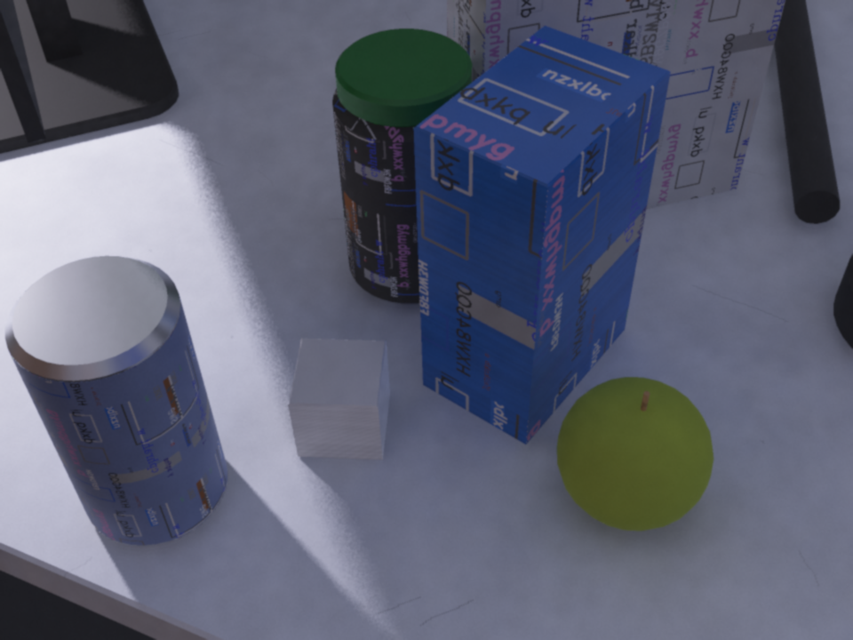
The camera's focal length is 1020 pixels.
Depth comparison of the spot at (127, 27) and the box at (532, 224): the farther is the spot at (127, 27).
As far as I can tell, the jar at (383, 150) is 47.5 cm from the camera.
From the viewpoint of this photo, the can at (121, 396) is 37.9 cm away.
With the spot at (794, 605) set to zero depth, the spot at (91, 116) sits at 23.7 cm.
The camera sees the spot at (649, 366) at a depth of 52.2 cm.
The depth of the spot at (624, 388) is 43.4 cm.
